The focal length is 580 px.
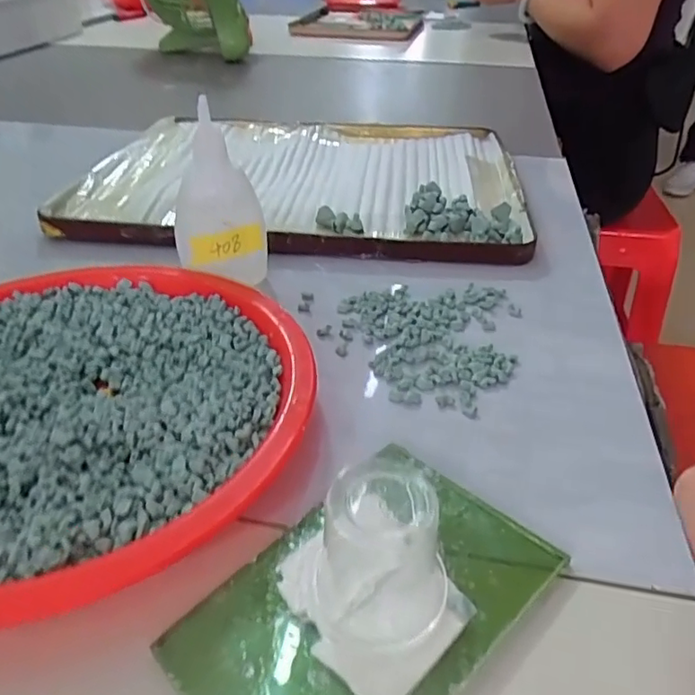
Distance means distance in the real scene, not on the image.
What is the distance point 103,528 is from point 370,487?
0.083 meters

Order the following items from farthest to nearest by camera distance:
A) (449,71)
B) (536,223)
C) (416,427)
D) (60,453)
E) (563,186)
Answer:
(449,71)
(563,186)
(536,223)
(416,427)
(60,453)

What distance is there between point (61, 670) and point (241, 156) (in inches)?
15.65

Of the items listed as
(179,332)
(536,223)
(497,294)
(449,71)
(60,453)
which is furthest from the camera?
(449,71)

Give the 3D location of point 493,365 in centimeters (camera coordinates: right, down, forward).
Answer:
(6.3, 0.8, 24.9)

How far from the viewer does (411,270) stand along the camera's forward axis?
0.326m

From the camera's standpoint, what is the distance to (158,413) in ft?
0.675

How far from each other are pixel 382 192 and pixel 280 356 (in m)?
0.209

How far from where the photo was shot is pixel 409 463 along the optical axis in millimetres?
200

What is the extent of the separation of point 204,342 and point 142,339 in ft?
0.092

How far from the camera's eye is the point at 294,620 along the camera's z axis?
15.5cm

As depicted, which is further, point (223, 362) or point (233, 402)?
point (223, 362)

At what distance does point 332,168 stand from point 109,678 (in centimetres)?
37.9

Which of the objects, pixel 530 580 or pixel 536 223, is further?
pixel 536 223

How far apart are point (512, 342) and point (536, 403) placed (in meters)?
0.040

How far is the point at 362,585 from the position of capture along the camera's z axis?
0.532 feet

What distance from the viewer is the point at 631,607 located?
164 millimetres

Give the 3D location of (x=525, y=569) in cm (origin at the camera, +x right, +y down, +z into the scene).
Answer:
(5.3, 6.6, 17.1)

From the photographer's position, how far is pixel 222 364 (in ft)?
0.784

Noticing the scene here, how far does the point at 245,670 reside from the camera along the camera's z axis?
0.145 m

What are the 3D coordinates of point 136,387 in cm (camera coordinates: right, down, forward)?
(-8.6, 1.6, 23.5)

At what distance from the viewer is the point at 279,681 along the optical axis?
0.143 m

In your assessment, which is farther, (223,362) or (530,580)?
(223,362)
